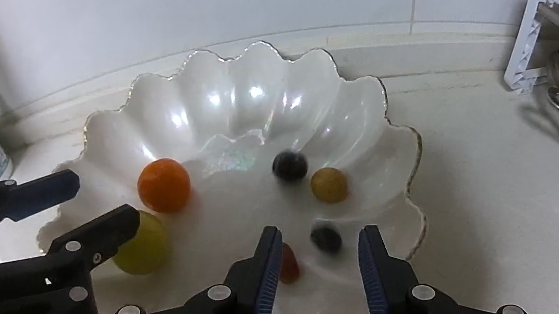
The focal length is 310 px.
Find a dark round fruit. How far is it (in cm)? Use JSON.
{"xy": [289, 166], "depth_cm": 23.9}
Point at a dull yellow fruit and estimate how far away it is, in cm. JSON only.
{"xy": [330, 185], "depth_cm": 22.2}
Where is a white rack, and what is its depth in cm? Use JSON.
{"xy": [535, 28], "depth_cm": 24.2}
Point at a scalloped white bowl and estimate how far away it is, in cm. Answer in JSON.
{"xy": [235, 87], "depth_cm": 28.3}
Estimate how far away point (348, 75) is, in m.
0.333
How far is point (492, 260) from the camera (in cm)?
19.7
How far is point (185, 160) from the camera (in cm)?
27.2
